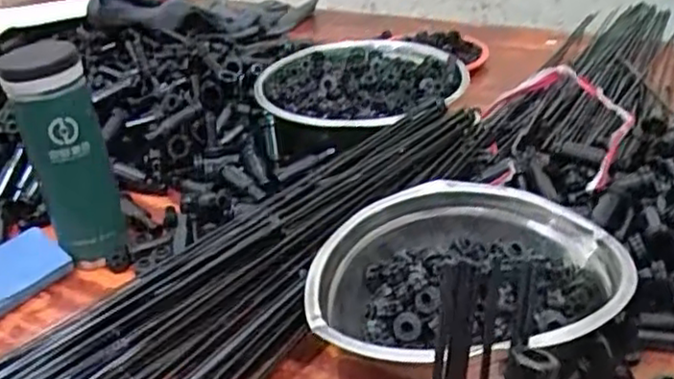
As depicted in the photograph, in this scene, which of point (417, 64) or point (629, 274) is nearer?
point (629, 274)

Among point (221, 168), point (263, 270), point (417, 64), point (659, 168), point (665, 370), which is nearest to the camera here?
point (665, 370)

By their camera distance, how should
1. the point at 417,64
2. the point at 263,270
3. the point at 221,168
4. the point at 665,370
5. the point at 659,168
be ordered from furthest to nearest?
1. the point at 417,64
2. the point at 221,168
3. the point at 659,168
4. the point at 263,270
5. the point at 665,370

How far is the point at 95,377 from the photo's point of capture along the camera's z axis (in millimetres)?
475

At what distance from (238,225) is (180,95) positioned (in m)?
0.247

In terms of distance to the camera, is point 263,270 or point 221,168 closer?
point 263,270

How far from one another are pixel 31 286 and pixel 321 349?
252 millimetres

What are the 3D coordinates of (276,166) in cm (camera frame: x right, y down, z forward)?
(-5.7, -2.1, 68.4)

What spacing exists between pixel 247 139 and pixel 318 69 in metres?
0.130

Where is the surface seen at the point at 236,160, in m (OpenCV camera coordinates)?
(-0.099, -0.029, 0.711)

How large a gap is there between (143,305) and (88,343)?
44 millimetres

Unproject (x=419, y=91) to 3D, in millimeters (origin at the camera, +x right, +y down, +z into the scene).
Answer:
(86, -102, 752)

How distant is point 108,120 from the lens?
756mm

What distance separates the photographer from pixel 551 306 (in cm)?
48.0

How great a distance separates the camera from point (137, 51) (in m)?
0.920

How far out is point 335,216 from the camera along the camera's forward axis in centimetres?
56.8

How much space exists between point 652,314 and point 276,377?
25.7cm

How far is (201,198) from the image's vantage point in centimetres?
66.6

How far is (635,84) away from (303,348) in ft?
1.759

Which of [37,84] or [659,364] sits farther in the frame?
[37,84]

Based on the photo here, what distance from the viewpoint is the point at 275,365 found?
0.494 meters

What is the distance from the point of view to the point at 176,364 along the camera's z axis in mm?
488

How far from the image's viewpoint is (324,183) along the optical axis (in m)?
0.612
